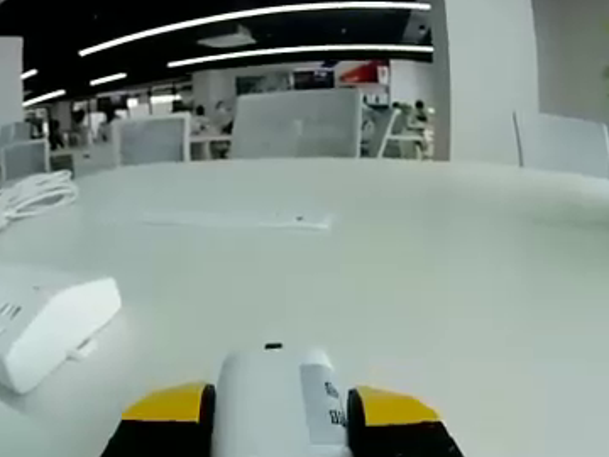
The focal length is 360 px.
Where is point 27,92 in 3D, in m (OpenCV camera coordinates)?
(-4.395, -2.251, 4.176)

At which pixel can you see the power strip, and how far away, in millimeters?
(9, 312), 134 millimeters

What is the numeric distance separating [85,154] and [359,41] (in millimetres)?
3630

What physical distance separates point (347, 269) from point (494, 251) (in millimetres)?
147

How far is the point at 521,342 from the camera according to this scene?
0.170m

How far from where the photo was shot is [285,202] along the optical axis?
46.1 centimetres

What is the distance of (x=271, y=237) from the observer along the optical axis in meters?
0.340

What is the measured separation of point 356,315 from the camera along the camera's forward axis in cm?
21.0

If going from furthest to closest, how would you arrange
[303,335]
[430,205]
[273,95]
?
[273,95] → [430,205] → [303,335]

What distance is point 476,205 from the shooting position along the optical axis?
17.56 inches

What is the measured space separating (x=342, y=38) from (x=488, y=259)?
478.9cm

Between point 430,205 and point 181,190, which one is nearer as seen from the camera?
point 430,205

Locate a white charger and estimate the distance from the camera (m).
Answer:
(281, 418), 0.085 m

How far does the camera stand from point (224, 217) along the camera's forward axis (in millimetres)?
411

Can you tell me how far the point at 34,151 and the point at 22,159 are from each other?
127 mm

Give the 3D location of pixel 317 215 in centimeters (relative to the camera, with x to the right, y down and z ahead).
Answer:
(1.4, -1.4, 40.6)

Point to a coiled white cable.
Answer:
(14, 202)

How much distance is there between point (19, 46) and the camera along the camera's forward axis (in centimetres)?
302.4

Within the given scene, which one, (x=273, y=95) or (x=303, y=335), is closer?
(x=303, y=335)

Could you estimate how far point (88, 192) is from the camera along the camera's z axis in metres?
0.621
